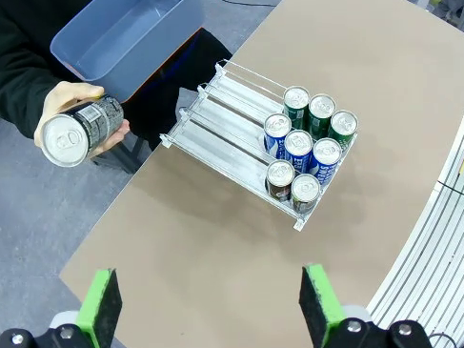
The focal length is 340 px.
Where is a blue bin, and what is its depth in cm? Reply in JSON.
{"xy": [121, 37], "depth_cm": 66.9}
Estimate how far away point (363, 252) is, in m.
0.648
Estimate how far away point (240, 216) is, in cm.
72.6
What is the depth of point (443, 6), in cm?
181.0
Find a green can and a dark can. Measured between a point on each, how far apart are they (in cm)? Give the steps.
Green can: pixel (344, 121), depth ~ 60.1 cm
Dark can: pixel (280, 171), depth ~ 61.3 cm
Difference across the image ~ 15.3 cm
Depth difference = 61.3 - 60.1 = 1.2 cm
Straight-line distance = sqrt(difference across the image**2 + depth difference**2) = sqrt(15.3**2 + 1.2**2) = 15.3 cm
